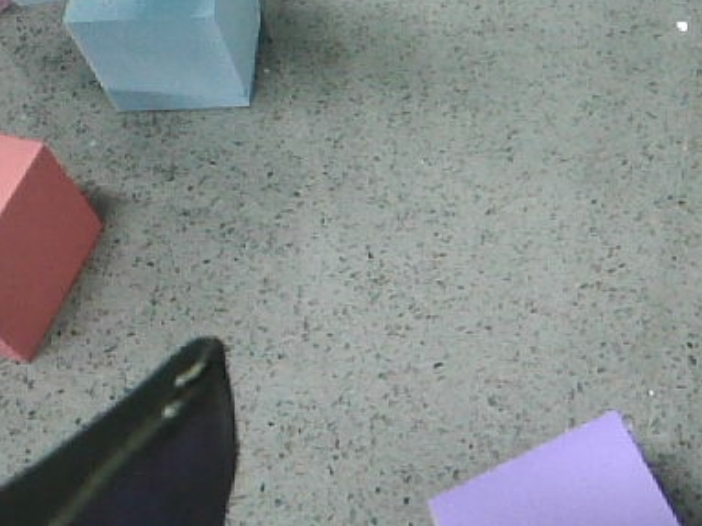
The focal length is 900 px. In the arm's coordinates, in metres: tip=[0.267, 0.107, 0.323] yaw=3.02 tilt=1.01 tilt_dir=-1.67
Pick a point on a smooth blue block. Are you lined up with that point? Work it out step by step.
Smooth blue block: at (167, 44)
Going straight down, the gripper lands: below the image
Error right in the image ≈ -0.139 m
Error up in the image ≈ 0.217 m
Image right, in the arm's axes = (cos(yaw), sin(yaw)) = (cos(3.02), sin(3.02)) = (-0.993, 0.121)
Image up, in the arm's axes = (-sin(yaw), cos(yaw)) = (-0.121, -0.993)
Move = error right · image right + error up · image up = -0.139 · (-0.993, 0.121) + 0.217 · (-0.121, -0.993) = (0.112, -0.232) m
New position = tip + move = (0.267, 0.107) + (0.112, -0.232) = (0.379, -0.125) m
Length of the move = √(0.112² + (-0.232)²) = 0.258 m
Lined up (within 0.02 m)? 0.258 ≥ 0.02, so no
